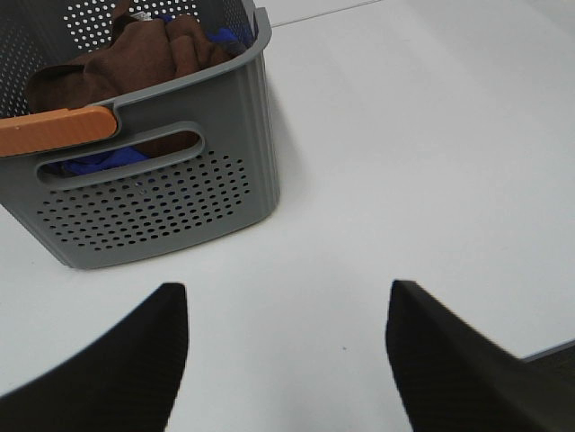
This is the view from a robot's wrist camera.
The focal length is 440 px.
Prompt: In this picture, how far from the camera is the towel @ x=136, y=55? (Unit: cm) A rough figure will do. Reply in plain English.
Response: The range from the camera to the towel @ x=136, y=55 is 42 centimetres.

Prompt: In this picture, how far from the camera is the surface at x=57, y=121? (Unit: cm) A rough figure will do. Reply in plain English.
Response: The range from the camera to the surface at x=57, y=121 is 28 centimetres.

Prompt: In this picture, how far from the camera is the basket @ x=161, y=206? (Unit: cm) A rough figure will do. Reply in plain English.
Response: The range from the camera to the basket @ x=161, y=206 is 38 centimetres.

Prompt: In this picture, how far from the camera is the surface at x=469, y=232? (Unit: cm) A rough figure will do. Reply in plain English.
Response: The range from the camera to the surface at x=469, y=232 is 42 centimetres.

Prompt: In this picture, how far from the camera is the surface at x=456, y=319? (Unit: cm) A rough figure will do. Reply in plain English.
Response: The range from the camera to the surface at x=456, y=319 is 10 centimetres.

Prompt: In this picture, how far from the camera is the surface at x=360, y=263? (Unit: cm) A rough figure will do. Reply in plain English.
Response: The range from the camera to the surface at x=360, y=263 is 41 centimetres.

